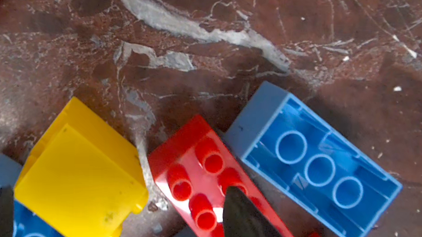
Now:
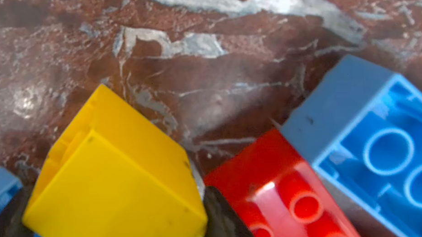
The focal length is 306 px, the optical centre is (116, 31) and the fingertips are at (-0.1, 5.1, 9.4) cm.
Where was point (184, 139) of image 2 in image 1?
[160, 132]
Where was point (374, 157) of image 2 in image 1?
[282, 151]
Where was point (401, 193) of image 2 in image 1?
[303, 177]
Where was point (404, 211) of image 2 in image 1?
[310, 192]
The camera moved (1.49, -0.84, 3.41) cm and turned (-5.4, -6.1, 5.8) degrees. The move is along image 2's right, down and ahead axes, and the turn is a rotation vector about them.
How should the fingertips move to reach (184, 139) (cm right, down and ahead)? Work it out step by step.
In image 1: (160, 132)
Lens distortion: small
Without the rotation = (160, 132) rotated by (5.4, 6.1, -5.8) degrees = (201, 96)
Parallax in y = 96 - 139 = -43 px
Pixels from centre = 96 - 31 = 65 px
Depth = (focal length · move down - pixels from centre · move ahead) / parallax = (306 · (-0.84) - 65 · 3.41) / (-43) = (-257.04 - 221.65) / (-43) = -478.69 / (-43) = 11.1 cm
Right of the camera ≈ 2.5 cm
Down from the camera ≈ 3.7 cm
From the fingertips = (right, down, depth) - fingertips = (2.5, 3.7, 11.1) - (-0.1, 5.1, 9.4) = (2.6, -1.4, 1.7) cm
Would the fingertips close on that exact spot? no
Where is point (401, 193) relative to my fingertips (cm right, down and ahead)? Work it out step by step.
In image 1: (303, 177)
Lens distortion: small
Without the rotation = (303, 177) rotated by (5.4, 6.1, -5.8) degrees = (356, 131)
Parallax in y = 131 - 193 = -62 px
Pixels from centre = 131 - 31 = 100 px
Depth = (focal length · move down - pixels from centre · move ahead) / parallax = (306 · (-0.84) - 100 · 3.41) / (-62) = (-257.04 - 341) / (-62) = -598.04 / (-62) = 9.6 cm
Right of the camera ≈ 9.0 cm
Down from the camera ≈ 4.8 cm
From the fingertips = (right, down, depth) - fingertips = (9.0, 4.8, 9.6) - (-0.1, 5.1, 9.4) = (9.1, -0.3, 0.2) cm
Would the fingertips close on that exact spot? no
